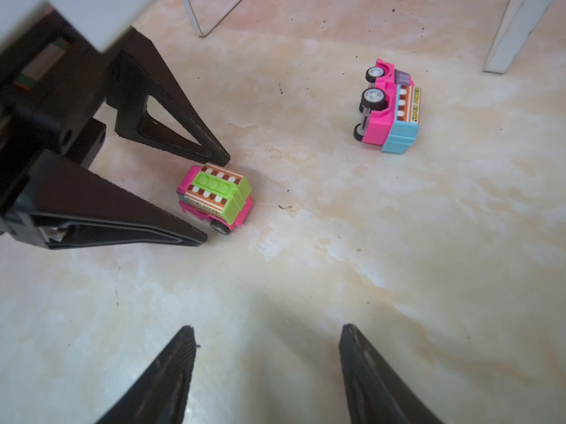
### Tell me how far into the scene pixel (495,307) sits, measured from the camera.
About 11.5 centimetres.

### Tell me how far into the scene pixel (44,395) sits, measured from the camera.
About 12.7 centimetres.

### Tell me how far into the scene pixel (39,254) sits, measured from the camera.
About 17.1 centimetres.

